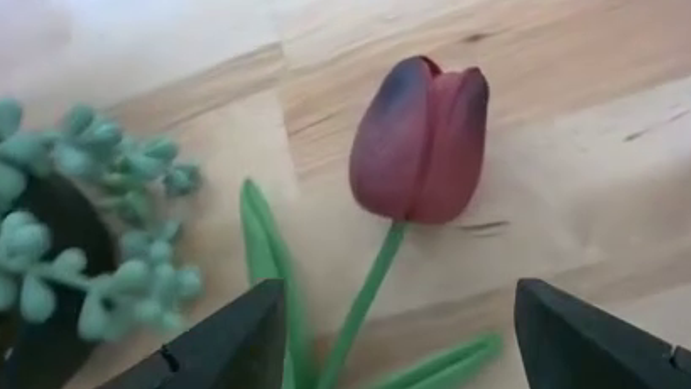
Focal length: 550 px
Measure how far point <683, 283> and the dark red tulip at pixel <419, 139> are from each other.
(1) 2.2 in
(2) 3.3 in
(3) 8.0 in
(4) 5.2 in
2
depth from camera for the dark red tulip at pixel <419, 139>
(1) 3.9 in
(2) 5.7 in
2
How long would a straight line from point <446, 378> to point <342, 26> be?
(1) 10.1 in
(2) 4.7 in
2
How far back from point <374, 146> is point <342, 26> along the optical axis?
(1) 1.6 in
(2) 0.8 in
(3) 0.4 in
1
